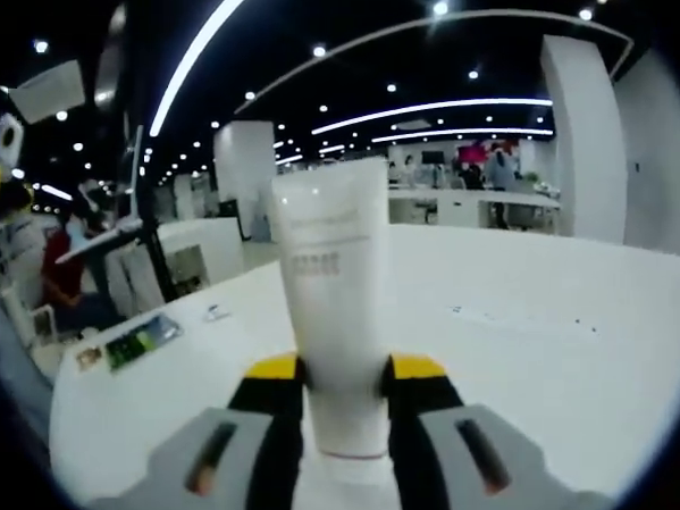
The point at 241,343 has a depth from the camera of 0.29m.
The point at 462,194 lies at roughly 2.17m from the camera.
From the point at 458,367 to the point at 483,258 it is 0.36m.
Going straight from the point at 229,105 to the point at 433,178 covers 4.61m.
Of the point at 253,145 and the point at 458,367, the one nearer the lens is the point at 458,367.
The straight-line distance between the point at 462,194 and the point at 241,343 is 2.46m.
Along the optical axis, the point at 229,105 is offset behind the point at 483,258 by 2.85m.
